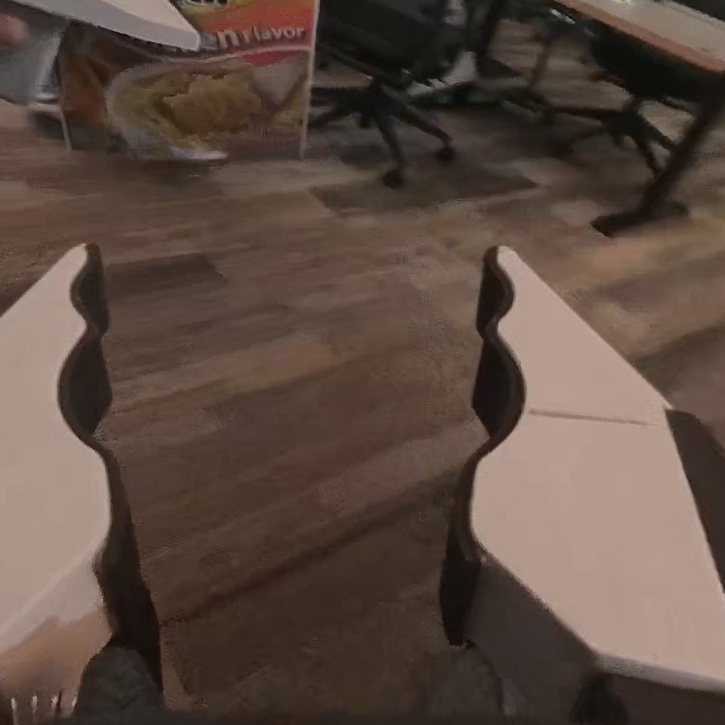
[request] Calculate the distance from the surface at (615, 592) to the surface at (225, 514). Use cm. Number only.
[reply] 118.7
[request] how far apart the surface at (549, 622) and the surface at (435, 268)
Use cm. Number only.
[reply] 196.6
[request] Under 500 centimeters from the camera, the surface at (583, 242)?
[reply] yes
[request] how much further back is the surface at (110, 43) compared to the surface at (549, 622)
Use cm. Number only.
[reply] 12.6
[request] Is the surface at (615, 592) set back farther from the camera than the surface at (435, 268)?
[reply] no
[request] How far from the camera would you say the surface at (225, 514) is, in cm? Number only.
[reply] 120.2
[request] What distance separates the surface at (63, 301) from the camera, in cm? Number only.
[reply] 10.7
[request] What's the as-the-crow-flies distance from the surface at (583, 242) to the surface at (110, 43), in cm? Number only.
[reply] 239.3
